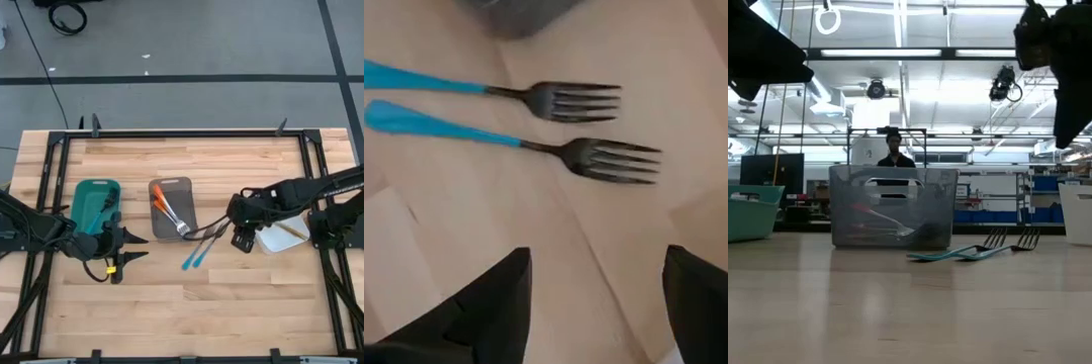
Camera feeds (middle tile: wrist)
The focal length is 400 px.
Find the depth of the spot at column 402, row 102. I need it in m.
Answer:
0.245 m
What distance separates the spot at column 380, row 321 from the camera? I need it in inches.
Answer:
9.5 in
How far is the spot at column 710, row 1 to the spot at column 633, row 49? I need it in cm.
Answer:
5.0 cm
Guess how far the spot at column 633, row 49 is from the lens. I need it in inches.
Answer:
8.9 in
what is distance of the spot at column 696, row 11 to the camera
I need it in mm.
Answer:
221 mm
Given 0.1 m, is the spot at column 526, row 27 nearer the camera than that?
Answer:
No
